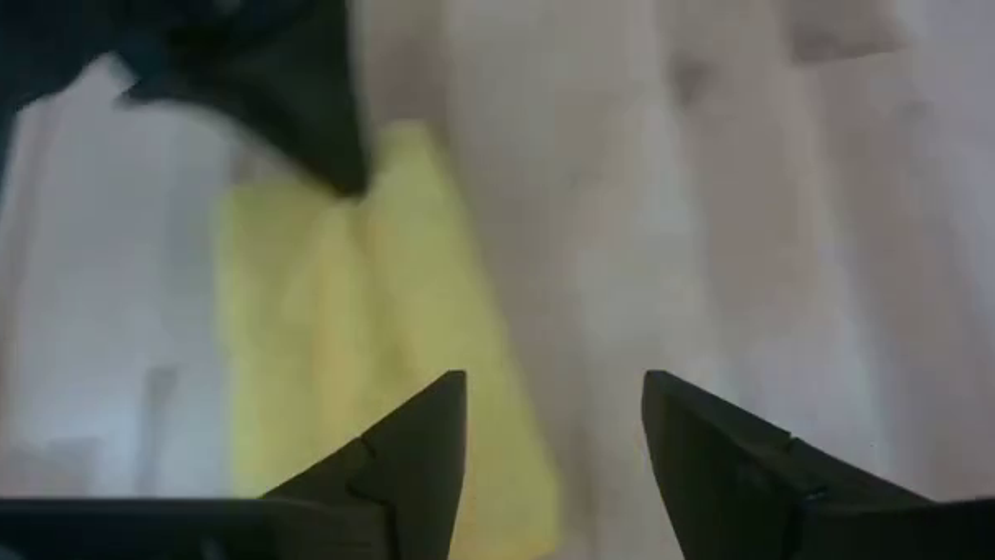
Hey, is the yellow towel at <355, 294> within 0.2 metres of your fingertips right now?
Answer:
yes
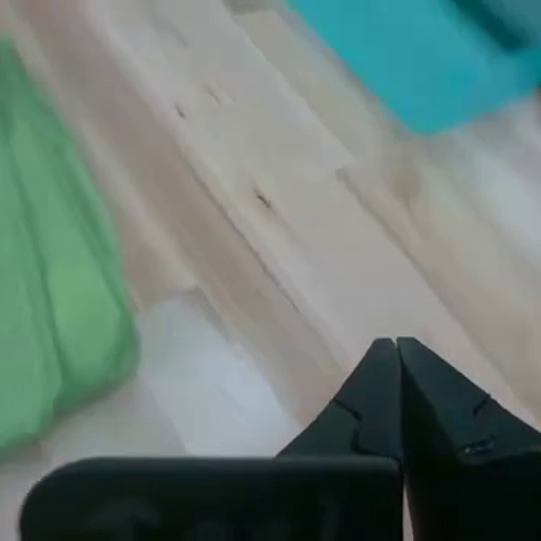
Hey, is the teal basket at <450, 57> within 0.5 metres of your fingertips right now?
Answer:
yes
